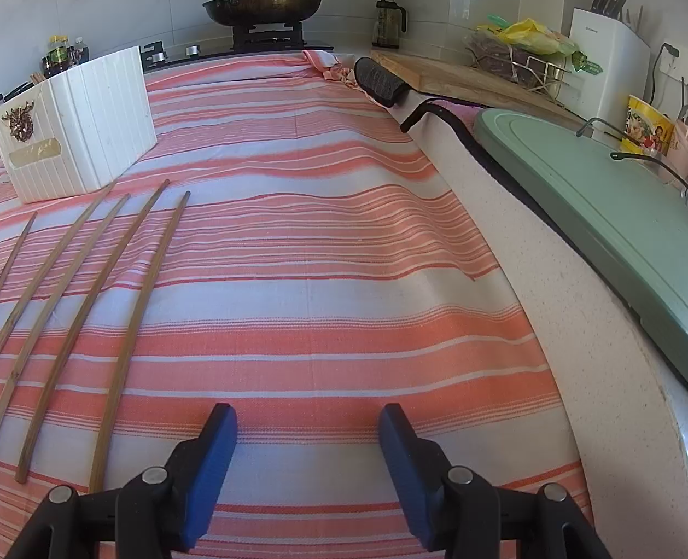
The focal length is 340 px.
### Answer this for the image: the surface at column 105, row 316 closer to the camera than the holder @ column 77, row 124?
Yes

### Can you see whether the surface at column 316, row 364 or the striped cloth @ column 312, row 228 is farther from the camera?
The striped cloth @ column 312, row 228

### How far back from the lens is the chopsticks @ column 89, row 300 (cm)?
14.7 centimetres

